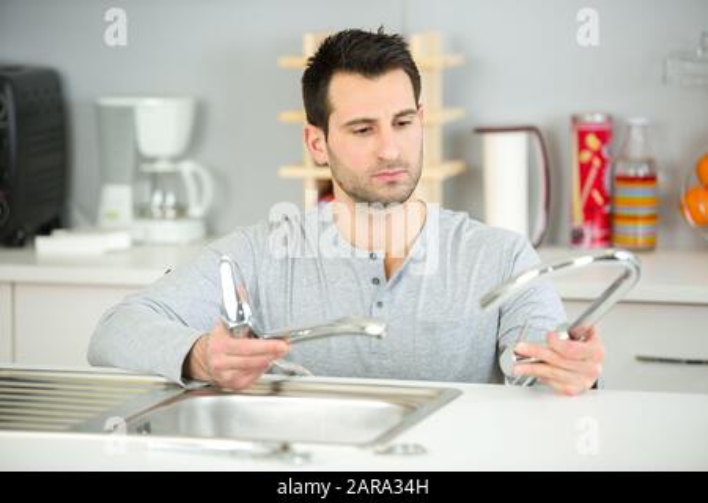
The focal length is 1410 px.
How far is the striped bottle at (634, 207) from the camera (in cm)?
329.0
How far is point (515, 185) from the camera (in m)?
3.32
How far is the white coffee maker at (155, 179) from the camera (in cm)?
357.8
